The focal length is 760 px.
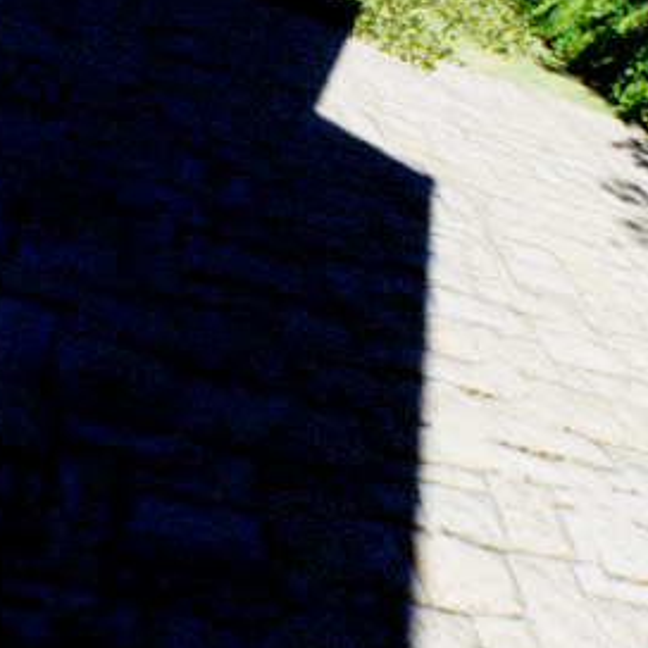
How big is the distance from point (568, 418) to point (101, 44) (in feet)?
13.2

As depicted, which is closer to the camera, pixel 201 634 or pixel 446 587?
pixel 201 634

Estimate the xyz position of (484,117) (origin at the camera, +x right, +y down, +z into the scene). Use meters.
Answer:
(1.59, -2.10, 7.62)

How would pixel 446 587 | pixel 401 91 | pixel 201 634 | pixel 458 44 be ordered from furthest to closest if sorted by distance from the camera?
pixel 458 44
pixel 401 91
pixel 446 587
pixel 201 634

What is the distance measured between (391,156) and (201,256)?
253 centimetres

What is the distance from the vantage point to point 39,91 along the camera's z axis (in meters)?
4.45

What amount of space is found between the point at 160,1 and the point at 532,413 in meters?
4.87

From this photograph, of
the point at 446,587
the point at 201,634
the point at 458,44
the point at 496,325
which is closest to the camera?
the point at 201,634

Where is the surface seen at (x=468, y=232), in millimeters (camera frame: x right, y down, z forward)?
(981, -678, 5443)

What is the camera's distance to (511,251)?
18.0ft

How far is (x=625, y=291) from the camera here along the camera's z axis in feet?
18.9

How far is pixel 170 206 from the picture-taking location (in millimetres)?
4133

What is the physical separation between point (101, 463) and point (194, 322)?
0.92 meters

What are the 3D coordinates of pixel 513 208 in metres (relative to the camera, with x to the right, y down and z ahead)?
(1.45, -0.95, 6.10)

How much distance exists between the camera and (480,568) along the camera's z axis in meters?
3.23

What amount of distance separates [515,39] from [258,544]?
983 cm

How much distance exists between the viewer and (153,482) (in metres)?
2.82

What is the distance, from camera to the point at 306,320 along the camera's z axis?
390 cm

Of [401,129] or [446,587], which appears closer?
[446,587]

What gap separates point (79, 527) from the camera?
8.42 feet

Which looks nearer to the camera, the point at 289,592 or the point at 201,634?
the point at 201,634

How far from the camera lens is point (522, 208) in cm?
618

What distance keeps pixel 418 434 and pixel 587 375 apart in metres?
1.48
